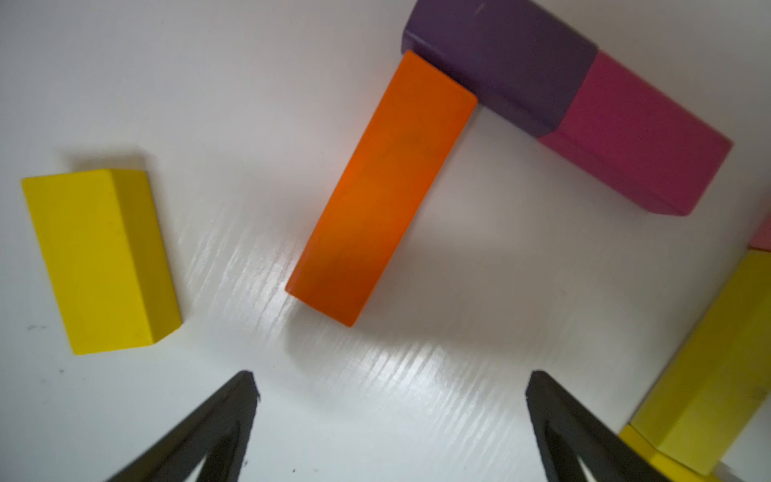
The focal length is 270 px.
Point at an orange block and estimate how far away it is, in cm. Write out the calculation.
Pixel: (382, 188)
Opposite edges: (316, 309), (444, 74)
Size in the image = √((444 - 316)² + (309 - 74)²) = 268 px
Physical size ≈ 8.9 cm
Depth = focal length · physical size / size in the image = 270 · 8.9 / 268 = 9.0 cm
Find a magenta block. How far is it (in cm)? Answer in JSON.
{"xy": [633, 133], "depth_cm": 9.6}
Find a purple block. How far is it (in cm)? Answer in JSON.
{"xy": [500, 58], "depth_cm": 9.0}
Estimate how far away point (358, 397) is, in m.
0.120
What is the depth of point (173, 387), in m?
0.114
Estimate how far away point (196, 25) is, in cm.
9.5
